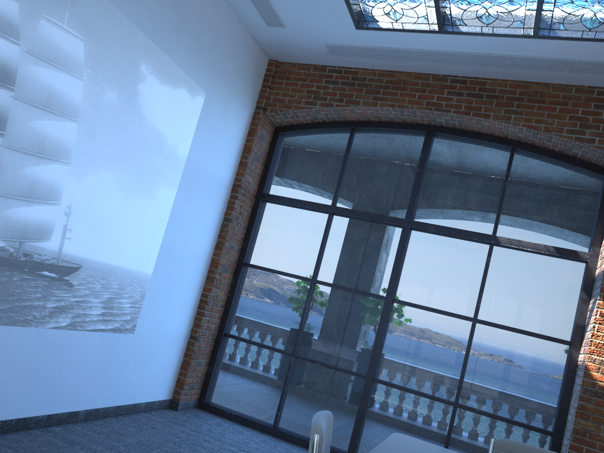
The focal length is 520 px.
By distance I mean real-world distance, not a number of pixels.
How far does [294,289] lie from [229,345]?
3.24 feet

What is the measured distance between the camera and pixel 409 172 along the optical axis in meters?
5.66

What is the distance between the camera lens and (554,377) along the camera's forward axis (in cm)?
482

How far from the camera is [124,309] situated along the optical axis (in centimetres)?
453

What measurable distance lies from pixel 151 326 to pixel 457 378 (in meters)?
2.99

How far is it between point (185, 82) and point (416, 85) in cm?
232

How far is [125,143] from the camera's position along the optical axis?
4146 millimetres

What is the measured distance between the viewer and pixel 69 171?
3699 mm

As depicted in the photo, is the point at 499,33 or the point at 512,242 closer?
the point at 499,33

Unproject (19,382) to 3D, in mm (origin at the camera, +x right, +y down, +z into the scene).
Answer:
(-1983, 948, 3664)

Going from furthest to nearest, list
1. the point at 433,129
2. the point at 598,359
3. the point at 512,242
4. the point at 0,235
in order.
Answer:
1. the point at 433,129
2. the point at 512,242
3. the point at 598,359
4. the point at 0,235

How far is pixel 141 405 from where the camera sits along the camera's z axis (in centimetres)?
503

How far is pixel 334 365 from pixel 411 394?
2.76ft

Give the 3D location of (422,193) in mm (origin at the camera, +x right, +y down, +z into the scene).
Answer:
(1285, -577, 5567)

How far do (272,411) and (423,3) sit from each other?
166 inches

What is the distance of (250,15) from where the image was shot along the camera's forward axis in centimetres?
514

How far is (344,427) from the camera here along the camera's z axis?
17.6 feet

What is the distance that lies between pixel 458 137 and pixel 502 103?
608mm

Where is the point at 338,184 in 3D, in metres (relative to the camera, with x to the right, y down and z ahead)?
(0.41, -0.70, 5.86)

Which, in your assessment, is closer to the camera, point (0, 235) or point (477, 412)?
point (0, 235)

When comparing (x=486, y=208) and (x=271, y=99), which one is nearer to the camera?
(x=486, y=208)

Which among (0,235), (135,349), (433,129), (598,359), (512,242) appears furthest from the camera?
(433,129)

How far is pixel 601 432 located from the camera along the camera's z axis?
13.8 ft
